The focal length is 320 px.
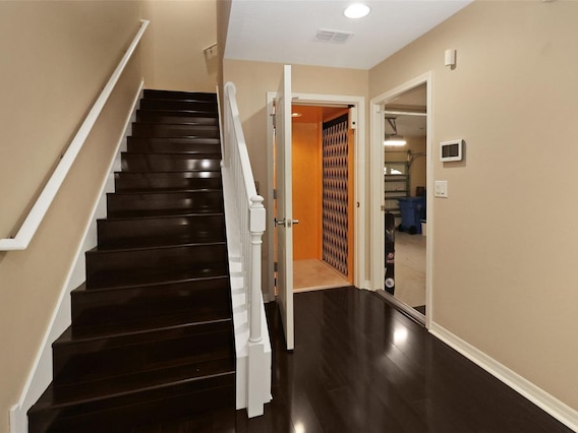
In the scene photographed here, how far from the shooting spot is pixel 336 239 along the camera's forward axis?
4.46m

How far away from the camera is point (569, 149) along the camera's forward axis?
1.60 m

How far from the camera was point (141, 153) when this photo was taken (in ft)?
9.85

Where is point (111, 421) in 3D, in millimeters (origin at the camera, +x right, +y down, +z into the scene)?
(-877, 1015, 1630)

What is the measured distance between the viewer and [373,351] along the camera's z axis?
2.36 m

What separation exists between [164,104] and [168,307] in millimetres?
2810

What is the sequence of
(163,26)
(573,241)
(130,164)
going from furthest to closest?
(163,26)
(130,164)
(573,241)

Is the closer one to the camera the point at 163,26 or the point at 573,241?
the point at 573,241

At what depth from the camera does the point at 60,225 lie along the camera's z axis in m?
1.84

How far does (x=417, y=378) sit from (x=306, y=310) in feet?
4.26

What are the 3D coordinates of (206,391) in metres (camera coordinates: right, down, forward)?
(-0.44, 0.94, 1.74)

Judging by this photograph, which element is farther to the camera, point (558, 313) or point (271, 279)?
point (271, 279)

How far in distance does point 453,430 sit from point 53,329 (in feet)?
6.94

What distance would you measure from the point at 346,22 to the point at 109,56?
1915 millimetres

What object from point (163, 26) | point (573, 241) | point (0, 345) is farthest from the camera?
point (163, 26)

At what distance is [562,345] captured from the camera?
5.46ft

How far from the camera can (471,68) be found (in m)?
2.16

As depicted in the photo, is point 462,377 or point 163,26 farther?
point 163,26

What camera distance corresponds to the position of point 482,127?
210 centimetres

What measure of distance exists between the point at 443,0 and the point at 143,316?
281 cm

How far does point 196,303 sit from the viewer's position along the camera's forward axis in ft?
7.01

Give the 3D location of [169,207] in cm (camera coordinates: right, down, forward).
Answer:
(-100, -7, 275)

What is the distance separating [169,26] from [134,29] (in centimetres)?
169
